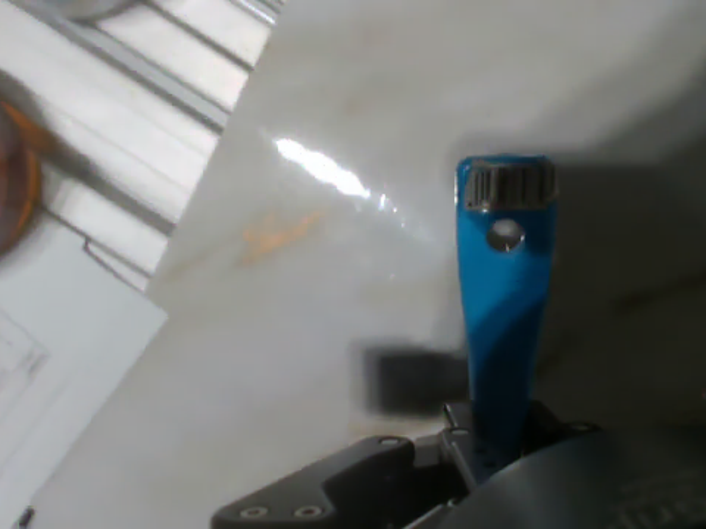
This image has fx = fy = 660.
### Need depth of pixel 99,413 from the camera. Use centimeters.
27.7 cm.

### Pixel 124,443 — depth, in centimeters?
27.7 cm.

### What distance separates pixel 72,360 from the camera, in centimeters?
27.5 cm.

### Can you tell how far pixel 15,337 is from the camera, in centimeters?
27.5 cm.

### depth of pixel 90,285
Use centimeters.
27.1 cm.

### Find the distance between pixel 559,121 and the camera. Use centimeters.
25.1 cm.

